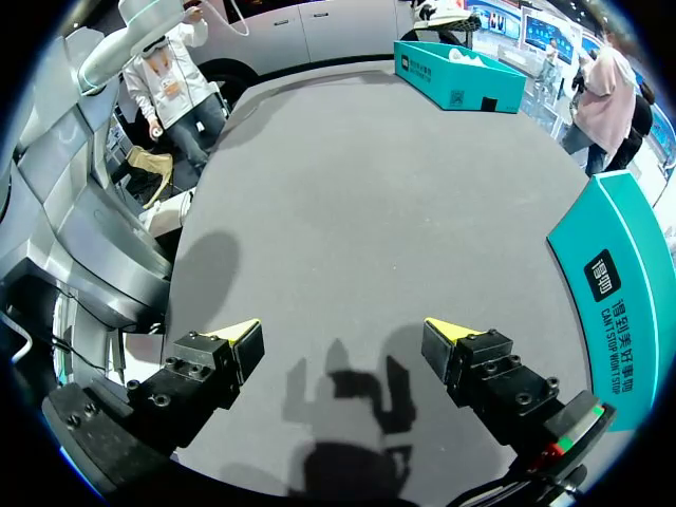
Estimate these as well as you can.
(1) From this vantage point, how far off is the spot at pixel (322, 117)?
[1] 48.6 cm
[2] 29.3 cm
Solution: 1
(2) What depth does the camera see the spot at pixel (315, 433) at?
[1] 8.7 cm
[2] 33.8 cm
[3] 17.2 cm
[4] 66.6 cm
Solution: 3
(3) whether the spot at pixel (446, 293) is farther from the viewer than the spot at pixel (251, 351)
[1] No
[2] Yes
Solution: 2
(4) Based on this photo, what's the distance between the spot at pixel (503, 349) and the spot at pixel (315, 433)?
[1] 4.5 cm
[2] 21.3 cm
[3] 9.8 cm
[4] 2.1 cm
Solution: 2
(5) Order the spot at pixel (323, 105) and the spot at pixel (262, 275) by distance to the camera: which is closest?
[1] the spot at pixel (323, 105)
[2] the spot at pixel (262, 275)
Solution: 2
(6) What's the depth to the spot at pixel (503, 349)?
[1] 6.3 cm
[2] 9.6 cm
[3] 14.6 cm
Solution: 1
